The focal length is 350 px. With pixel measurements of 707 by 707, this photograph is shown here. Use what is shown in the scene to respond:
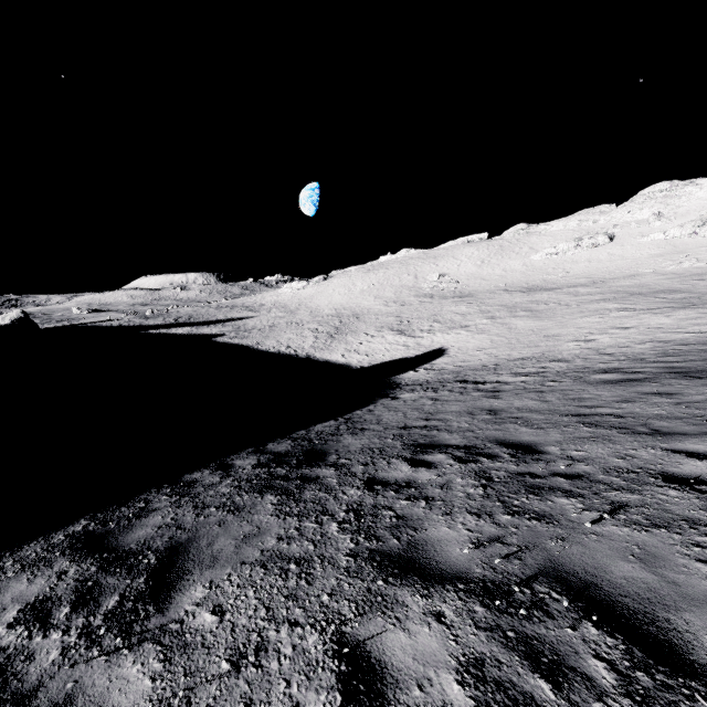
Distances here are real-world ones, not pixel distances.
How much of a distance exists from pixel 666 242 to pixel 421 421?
65.4 m

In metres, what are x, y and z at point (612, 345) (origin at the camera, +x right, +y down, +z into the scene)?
(14.79, -0.47, 20.19)

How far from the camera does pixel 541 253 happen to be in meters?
64.5

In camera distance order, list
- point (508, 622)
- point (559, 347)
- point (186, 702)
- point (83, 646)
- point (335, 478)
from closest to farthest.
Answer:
point (186, 702), point (508, 622), point (83, 646), point (335, 478), point (559, 347)

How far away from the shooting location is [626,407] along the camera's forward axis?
865 cm

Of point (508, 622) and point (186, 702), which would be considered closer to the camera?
point (186, 702)

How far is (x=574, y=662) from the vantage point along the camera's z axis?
236 centimetres

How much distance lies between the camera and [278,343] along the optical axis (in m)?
44.5

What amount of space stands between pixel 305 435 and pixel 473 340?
86.3ft

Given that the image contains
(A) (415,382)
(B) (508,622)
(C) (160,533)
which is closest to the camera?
(B) (508,622)

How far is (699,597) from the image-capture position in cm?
272

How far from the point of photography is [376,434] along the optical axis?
932cm

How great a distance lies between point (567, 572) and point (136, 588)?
4160mm

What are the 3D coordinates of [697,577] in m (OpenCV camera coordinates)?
(2.85, 1.85, 2.93)

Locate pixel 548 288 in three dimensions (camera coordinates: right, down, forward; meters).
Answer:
(27.78, -9.21, 50.38)

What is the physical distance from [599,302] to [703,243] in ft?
98.0

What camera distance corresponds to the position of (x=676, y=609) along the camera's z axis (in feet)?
8.63

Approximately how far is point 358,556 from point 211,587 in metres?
1.48

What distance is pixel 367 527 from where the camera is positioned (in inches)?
171

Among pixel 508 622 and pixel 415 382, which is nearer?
pixel 508 622

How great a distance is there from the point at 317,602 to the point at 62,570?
10.4 ft

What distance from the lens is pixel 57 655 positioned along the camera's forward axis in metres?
2.89

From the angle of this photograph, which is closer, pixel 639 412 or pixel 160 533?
pixel 160 533
